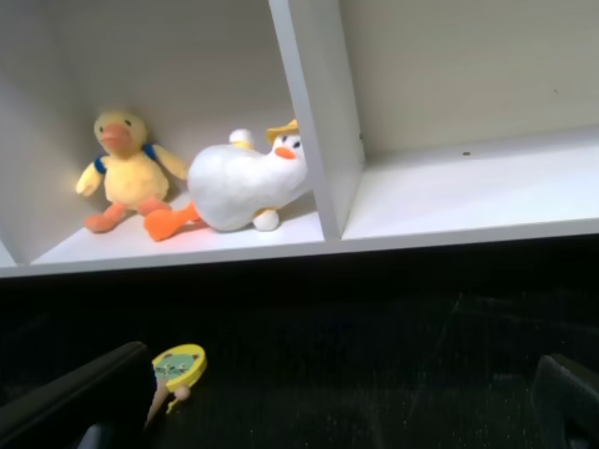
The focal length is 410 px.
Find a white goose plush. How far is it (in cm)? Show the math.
Pixel: (246, 182)
Edge pixels: (217, 146), (231, 229)
Apparent size = √((231 − 217)² + (229 − 146)²) = 84 px
Real size ≈ 7.4 cm
Distance = focal length × real size / apparent size = 410 × 7.4 / 84 = 36.1 cm
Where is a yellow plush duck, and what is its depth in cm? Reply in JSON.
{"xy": [135, 182], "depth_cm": 43.9}
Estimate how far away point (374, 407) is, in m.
0.28
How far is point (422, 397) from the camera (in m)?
0.29
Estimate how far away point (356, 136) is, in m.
0.44
